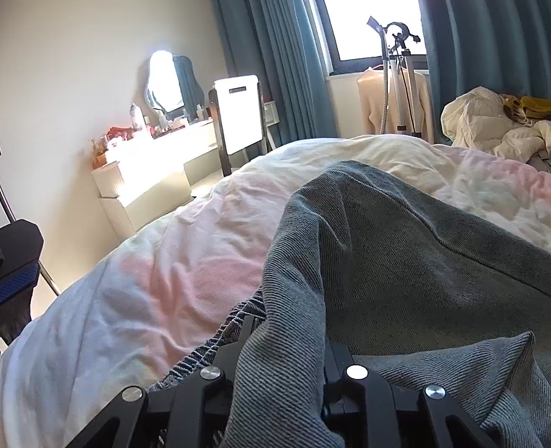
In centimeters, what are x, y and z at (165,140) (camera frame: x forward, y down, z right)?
(108.2, -39.3, -49.9)

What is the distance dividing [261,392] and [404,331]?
0.276 feet

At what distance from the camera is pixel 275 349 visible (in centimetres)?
7.5

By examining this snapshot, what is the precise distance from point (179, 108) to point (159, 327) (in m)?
1.511

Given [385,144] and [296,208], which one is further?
[385,144]

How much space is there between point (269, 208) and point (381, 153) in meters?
0.236

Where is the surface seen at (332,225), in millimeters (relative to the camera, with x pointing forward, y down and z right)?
(131, 0, 29)

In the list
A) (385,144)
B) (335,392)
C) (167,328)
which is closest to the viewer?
(335,392)

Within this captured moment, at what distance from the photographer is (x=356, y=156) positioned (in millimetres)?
462

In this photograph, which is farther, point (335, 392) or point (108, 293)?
point (108, 293)

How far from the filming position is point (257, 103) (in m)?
1.204

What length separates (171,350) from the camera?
192 mm

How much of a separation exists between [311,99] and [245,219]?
4.649ft

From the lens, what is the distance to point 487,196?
29.6cm

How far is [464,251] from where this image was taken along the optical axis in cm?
12.6

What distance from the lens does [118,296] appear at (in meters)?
0.253

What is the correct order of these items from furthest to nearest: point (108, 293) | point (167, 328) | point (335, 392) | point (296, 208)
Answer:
point (108, 293) → point (167, 328) → point (296, 208) → point (335, 392)

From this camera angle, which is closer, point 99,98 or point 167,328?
point 167,328

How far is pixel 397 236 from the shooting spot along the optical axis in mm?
132

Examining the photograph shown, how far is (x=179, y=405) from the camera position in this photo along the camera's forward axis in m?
0.056

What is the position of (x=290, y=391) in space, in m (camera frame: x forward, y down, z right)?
(0.063, 0.047, 0.004)

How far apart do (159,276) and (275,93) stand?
1657 mm

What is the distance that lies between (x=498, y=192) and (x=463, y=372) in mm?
361
